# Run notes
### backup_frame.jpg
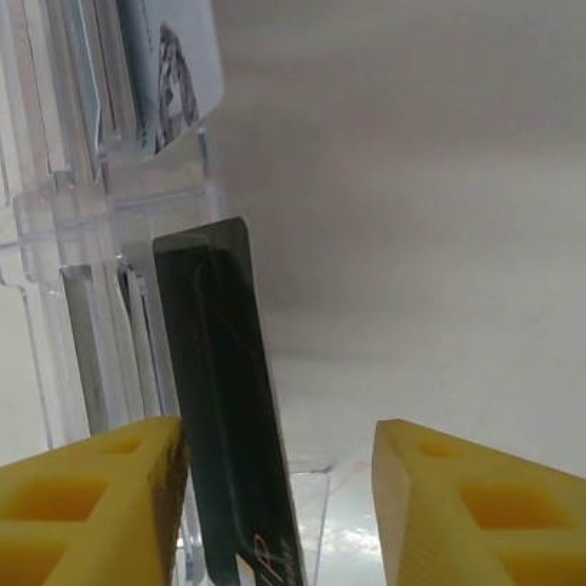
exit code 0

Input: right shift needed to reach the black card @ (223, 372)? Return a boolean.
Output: False
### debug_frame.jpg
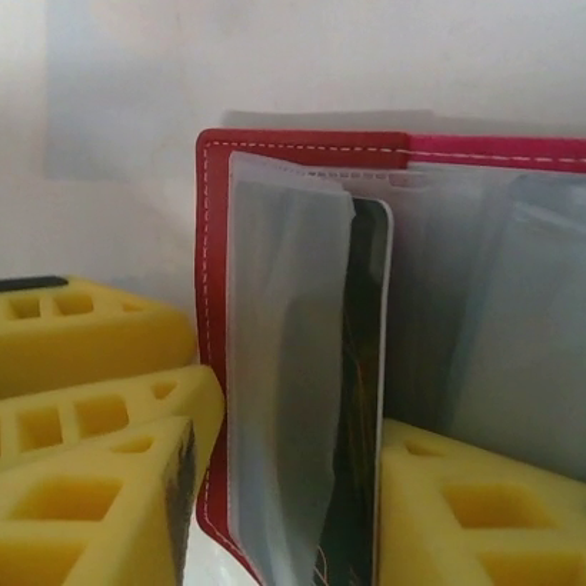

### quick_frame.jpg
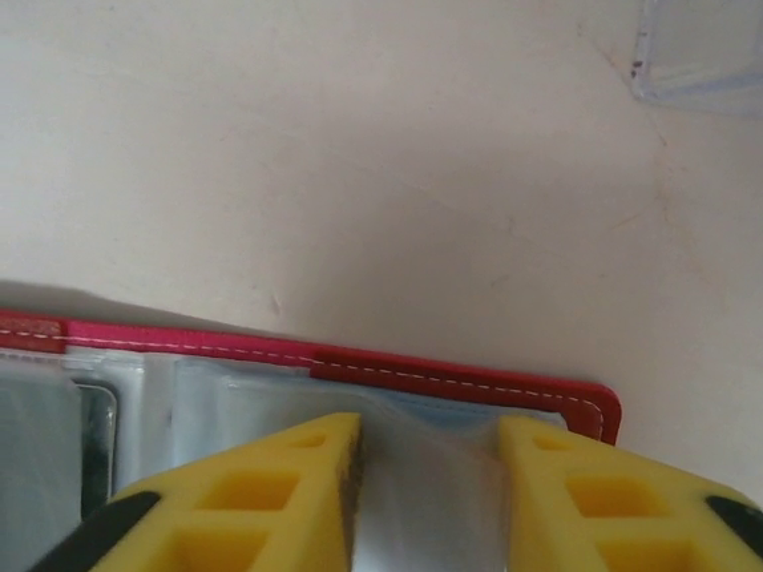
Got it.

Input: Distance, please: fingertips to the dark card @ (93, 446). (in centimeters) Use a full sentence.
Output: Right now, the dark card @ (93, 446) is 6.0 cm from the gripper tips.
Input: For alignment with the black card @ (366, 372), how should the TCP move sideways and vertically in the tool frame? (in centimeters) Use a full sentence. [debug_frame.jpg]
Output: For a straight-on approach to the black card @ (366, 372), shift the end effector 1.3 cm to the right and 1.8 cm up.
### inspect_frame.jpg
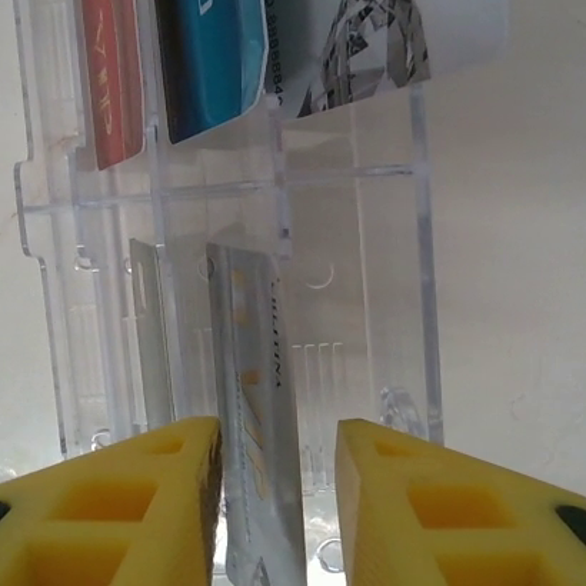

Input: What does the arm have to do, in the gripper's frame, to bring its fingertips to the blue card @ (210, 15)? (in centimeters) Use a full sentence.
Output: The three-part move needed to put the fingertips on the blue card @ (210, 15) is 1.3 cm to the left, 6.4 cm up and 4.1 cm forward.
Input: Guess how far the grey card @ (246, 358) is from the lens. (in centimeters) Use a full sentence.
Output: The range from the camera to the grey card @ (246, 358) is 10.8 cm.
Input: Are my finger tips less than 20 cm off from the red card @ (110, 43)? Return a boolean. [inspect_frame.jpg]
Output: True
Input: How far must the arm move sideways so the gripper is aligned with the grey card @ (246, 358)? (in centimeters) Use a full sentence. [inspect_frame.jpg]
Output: With respect to the gripper tips, the lateral displacement of the grey card @ (246, 358) is 0.6 cm to the left.
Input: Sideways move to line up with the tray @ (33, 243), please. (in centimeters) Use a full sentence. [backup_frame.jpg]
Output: To line the gripper up with the tray @ (33, 243), it needs to move 9.5 cm to the left.
